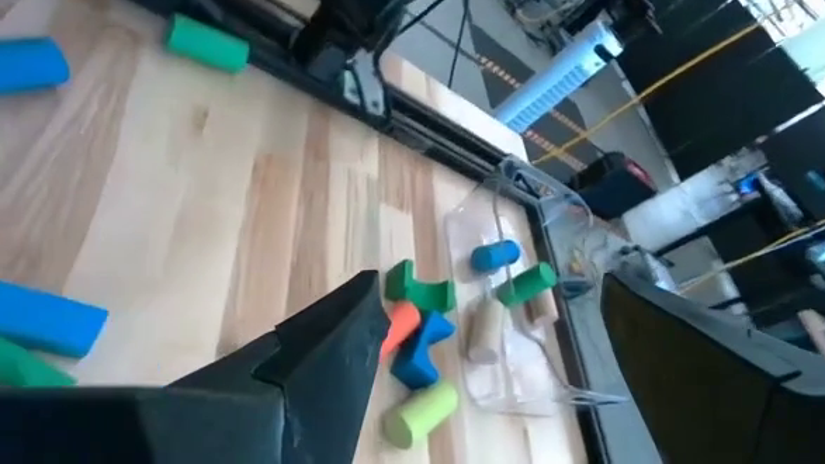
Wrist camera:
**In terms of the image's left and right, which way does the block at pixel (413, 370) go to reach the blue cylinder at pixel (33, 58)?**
left

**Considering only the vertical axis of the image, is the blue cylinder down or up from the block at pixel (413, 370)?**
up

